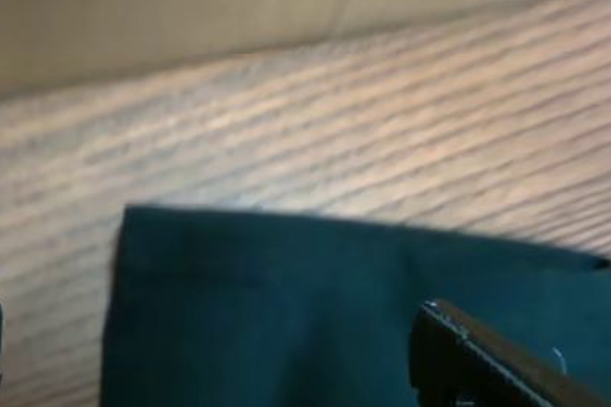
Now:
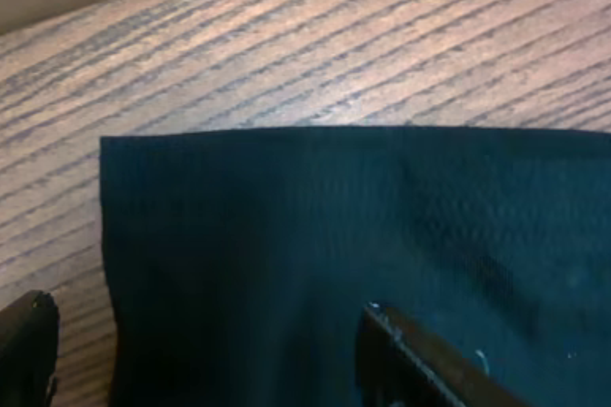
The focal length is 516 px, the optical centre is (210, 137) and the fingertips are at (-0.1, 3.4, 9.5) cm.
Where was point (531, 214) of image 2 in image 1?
[517, 314]
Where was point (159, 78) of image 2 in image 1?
[174, 155]
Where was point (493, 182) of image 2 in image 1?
[484, 284]
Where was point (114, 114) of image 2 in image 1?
[128, 184]
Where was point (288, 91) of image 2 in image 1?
[295, 181]
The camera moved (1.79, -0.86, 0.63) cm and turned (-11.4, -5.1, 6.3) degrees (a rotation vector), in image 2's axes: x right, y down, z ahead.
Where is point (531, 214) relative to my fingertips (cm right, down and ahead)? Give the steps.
Match in image 1: (517, 314)
Lens distortion: small
With the camera's turn undone = (517, 314) rotated by (11.4, 5.1, -6.3) degrees = (581, 175)
Parallax in x = 581 − 531 = 50 px
Pixels from centre = 581 − 210 = 371 px
Depth = (focal length × move right − pixels from centre × move ahead) ÷ parallax = (516 × 1.79 − 371 × 0.63) ÷ 50 = (923.64 − 233.73) ÷ 50 = 689.91 ÷ 50 = 13.8 cm
Right of the camera = (x − centre x) × depth ÷ focal length = (531 − 210) × 13.8 ÷ 516 = 8.6 cm
Down from the camera = (y − centre y) × depth ÷ focal length = (214 − 137) × 13.8 ÷ 516 = 2.1 cm
From the fingertips = (right, down, depth) − fingertips = (8.6, 2.1, 13.8) − (-0.1, 3.4, 9.5) = (8.7, -1.3, 4.3) cm
Between the fingers? no
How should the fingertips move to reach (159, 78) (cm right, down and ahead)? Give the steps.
Match in image 1: (174, 155)
Lens distortion: small
With the camera's turn undone = (174, 155) rotated by (11.4, 5.1, -6.3) degrees = (216, 53)
Parallax in x = 216 − 159 = 57 px
Pixels from centre = 216 − 210 = 6 px
Depth = (focal length × move right − pixels from centre × move ahead) ÷ parallax = (516 × 1.79 − 6 × 0.63) ÷ 57 = (923.64 − 3.78) ÷ 57 = 919.86 ÷ 57 = 16.1 cm
Right of the camera = (x − centre x) × depth ÷ focal length = (159 − 210) × 16.1 ÷ 516 = -1.6 cm
Down from the camera = (y − centre y) × depth ÷ focal length = (78 − 137) × 16.1 ÷ 516 = -1.8 cm
From the fingertips = (right, down, depth) − fingertips = (-1.6, -1.8, 16.1) − (-0.1, 3.4, 9.5) = (-1.5, -5.2, 6.6) cm
Between the fingers? no
